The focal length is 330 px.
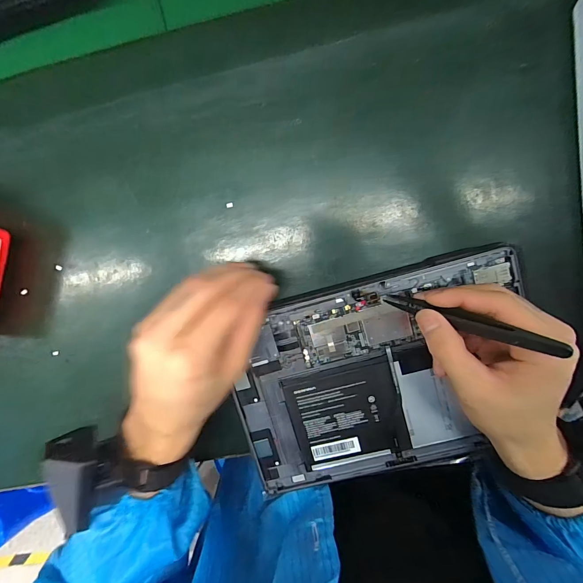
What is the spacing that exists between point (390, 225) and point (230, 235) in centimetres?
14.4

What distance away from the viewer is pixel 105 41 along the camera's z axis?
0.966ft

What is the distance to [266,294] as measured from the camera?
25.0cm

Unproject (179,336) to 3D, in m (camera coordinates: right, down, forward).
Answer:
(-0.070, 0.028, 0.209)

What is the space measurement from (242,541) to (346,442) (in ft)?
0.411

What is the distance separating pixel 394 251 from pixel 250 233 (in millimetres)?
131

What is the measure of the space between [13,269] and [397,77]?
0.395m

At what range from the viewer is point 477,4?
0.263 m

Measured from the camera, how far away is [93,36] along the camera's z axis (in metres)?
0.295

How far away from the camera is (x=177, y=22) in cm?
29.1

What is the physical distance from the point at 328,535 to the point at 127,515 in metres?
0.154

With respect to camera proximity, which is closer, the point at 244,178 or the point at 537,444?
the point at 537,444

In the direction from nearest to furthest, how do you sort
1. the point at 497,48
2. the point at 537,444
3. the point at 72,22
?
the point at 537,444
the point at 497,48
the point at 72,22

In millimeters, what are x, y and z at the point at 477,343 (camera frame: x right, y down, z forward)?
(146, 41, 263)

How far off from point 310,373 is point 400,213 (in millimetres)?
161

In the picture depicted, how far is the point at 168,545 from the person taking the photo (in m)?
0.258

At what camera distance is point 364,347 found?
11.43 inches

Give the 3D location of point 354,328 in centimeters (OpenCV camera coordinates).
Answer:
(5.4, 3.2, 28.8)

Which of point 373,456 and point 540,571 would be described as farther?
point 373,456

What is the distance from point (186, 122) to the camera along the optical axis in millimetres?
294

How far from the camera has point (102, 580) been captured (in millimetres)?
245

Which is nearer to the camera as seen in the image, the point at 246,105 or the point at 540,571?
the point at 540,571

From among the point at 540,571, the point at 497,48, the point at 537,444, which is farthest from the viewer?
the point at 497,48
